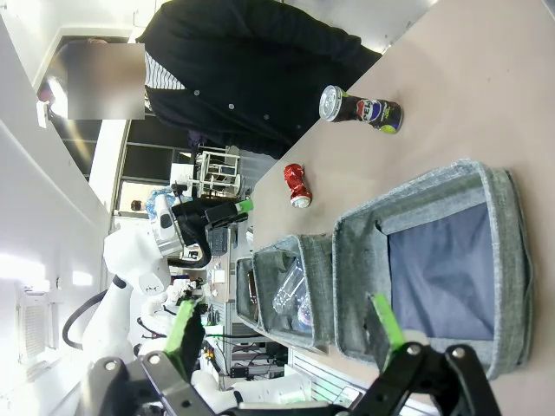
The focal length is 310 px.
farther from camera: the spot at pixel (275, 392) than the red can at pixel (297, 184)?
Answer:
Yes.
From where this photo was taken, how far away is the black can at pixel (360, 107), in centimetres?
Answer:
44 centimetres.
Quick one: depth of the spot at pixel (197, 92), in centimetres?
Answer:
75 centimetres.
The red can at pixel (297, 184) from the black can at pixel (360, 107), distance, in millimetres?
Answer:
371 millimetres.
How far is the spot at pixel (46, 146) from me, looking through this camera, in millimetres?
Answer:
2443 millimetres.
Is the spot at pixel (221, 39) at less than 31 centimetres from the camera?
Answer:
No.
